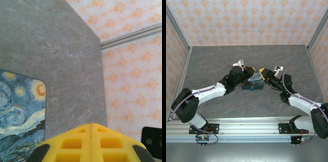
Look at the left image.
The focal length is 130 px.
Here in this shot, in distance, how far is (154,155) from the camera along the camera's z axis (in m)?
0.173

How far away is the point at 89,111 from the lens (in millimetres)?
497

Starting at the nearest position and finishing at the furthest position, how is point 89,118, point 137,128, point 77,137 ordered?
point 77,137 < point 89,118 < point 137,128

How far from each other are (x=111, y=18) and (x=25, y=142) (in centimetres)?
58.6

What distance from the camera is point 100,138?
0.069m

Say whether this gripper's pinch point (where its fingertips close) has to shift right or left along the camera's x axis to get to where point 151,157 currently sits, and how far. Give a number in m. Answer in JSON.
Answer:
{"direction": "right", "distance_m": 0.022}

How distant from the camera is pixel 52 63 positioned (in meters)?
0.369

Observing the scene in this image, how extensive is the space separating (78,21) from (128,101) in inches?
17.09

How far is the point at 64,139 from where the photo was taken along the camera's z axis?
7.1cm

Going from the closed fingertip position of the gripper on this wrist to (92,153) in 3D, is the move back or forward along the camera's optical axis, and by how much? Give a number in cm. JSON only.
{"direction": "back", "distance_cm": 3.6}

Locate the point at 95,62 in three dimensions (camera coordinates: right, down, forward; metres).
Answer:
(0.068, -0.088, 0.620)

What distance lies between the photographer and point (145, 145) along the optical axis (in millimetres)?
185

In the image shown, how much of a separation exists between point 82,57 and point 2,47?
0.310m

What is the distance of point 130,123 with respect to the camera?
60.9cm

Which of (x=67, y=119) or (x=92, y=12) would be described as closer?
(x=67, y=119)

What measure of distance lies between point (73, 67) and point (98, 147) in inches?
15.89

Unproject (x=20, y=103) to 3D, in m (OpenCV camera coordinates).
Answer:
(-0.083, 0.030, 0.186)

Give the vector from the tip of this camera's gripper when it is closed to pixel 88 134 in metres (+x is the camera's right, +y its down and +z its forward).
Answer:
(-0.003, -0.005, -0.020)

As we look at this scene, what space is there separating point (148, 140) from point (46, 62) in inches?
11.15

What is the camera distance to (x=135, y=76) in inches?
25.53

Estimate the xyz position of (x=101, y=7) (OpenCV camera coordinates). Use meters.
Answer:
(0.084, -0.298, 0.529)

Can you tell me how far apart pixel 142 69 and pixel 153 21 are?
0.762ft

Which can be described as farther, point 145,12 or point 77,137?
point 145,12

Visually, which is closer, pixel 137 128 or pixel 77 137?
pixel 77 137

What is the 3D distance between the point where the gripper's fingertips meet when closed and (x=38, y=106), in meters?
0.139

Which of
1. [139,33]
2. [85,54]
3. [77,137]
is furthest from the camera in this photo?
[139,33]

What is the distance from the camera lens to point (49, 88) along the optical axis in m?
0.344
